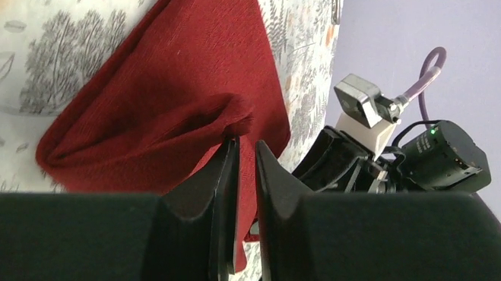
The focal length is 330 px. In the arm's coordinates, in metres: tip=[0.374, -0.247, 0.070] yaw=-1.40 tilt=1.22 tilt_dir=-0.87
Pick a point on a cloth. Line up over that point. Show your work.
Cloth: pixel (184, 90)
Where the gripper would land: (184, 130)
Offset right in the picture ≈ 0.022 m
Offset up in the picture ≈ 0.011 m
Picture right, in the arm's axes = (cos(yaw), sin(yaw)) = (cos(-1.40), sin(-1.40)) = (0.170, -0.985)
Picture up, in the arm's axes = (-sin(yaw), cos(yaw)) = (0.985, 0.170)
Move = offset right * picture right + offset up * picture up = 0.022 * (0.170, -0.985) + 0.011 * (0.985, 0.170) = (0.015, -0.020) m
New position = tip + move = (0.374, -0.247) + (0.015, -0.020) = (0.389, -0.267) m
Length of the move = sqrt(0.015^2 + (-0.020)^2) = 0.025 m
Lined up before the move (within 0.02 m)? 0.025 >= 0.02, so no
